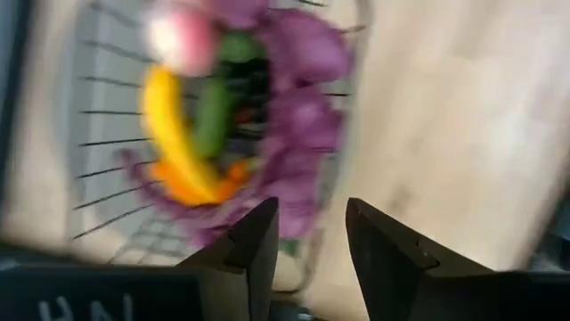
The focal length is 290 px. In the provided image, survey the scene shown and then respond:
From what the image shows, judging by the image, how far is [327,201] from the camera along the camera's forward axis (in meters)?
0.403

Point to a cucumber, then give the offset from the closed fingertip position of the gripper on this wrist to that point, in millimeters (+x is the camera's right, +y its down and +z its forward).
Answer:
[212,116], offset (-89, -69, 192)

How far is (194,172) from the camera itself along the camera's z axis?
0.992ft

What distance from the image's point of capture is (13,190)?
36.2 centimetres

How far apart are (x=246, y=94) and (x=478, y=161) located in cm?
34.4

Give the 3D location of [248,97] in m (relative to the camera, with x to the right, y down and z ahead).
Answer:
(-0.042, -0.071, 0.309)

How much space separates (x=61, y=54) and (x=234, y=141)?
0.250 m

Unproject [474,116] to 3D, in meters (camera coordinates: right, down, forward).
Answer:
(0.249, -0.063, 0.381)

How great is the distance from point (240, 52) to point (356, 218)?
0.800 feet

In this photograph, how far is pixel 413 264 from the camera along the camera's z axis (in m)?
0.062

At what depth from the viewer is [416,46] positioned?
0.358 meters

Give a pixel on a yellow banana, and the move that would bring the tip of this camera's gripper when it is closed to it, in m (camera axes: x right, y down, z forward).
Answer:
[165, 125], offset (-0.135, -0.058, 0.184)

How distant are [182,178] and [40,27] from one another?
0.863 feet

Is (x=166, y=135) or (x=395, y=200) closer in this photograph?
(x=166, y=135)

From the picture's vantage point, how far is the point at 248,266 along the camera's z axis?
0.060 m

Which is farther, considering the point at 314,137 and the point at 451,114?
the point at 451,114

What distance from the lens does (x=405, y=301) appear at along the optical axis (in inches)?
2.56

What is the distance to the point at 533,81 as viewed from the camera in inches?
14.70

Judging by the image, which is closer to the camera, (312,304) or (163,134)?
(163,134)
